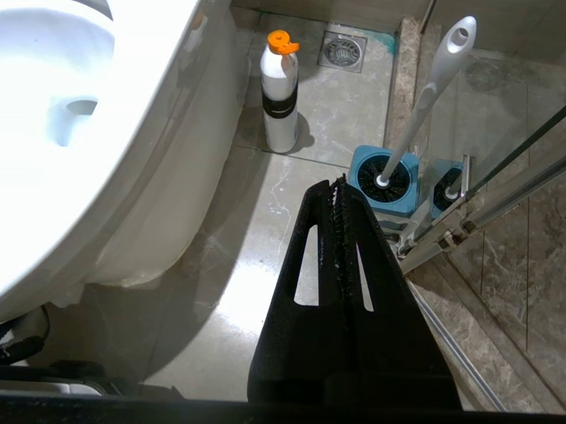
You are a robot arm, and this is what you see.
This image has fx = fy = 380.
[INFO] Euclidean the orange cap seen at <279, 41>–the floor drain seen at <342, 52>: 38.1 centimetres.
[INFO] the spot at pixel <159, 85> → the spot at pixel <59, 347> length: 52.5 centimetres.
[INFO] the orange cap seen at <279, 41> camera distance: 51.3 centimetres.
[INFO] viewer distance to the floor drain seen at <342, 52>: 84.5 centimetres.
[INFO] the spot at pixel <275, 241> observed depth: 69.9 centimetres.
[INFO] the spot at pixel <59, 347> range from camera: 64.2 centimetres.
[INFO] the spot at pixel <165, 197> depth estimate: 54.2 centimetres.
